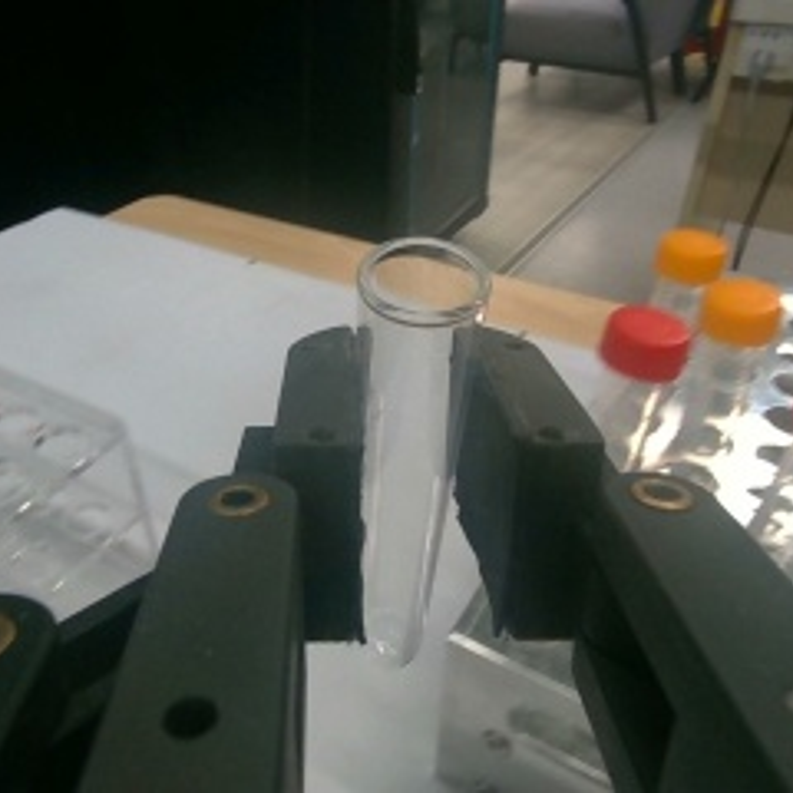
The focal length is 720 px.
What's the grasp width for the red cap @ (645, 338)? [millimeters] About 19 mm
The red cap @ (645, 338) or the tube: which one is farther away from the camera? The red cap
